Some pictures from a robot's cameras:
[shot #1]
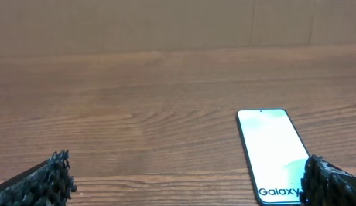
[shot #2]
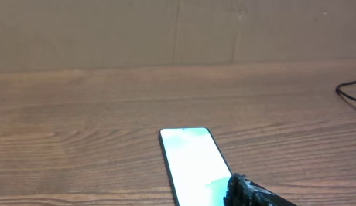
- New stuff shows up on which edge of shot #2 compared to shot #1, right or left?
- right
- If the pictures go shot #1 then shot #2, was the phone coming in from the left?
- no
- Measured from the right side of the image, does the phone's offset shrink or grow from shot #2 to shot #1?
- shrink
